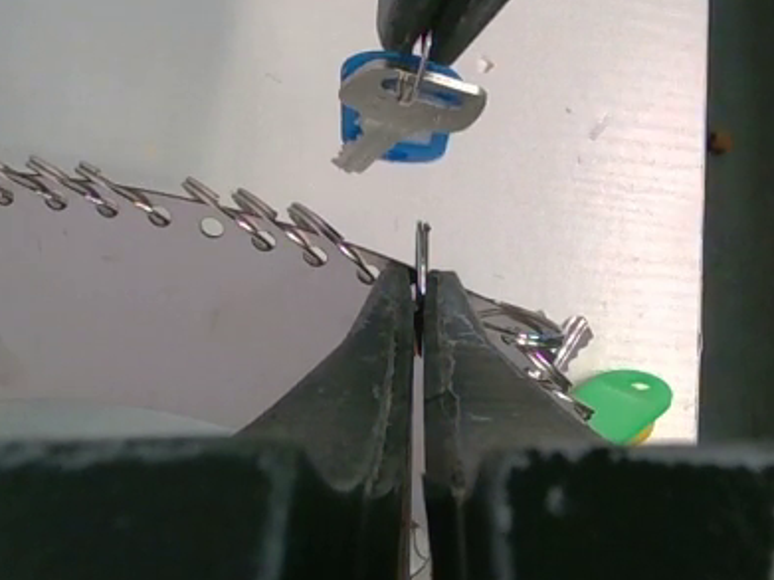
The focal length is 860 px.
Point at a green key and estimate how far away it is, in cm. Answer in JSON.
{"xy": [626, 392], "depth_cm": 22.8}
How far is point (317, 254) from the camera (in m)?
0.161
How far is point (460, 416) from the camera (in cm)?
8.4
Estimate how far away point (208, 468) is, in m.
0.033
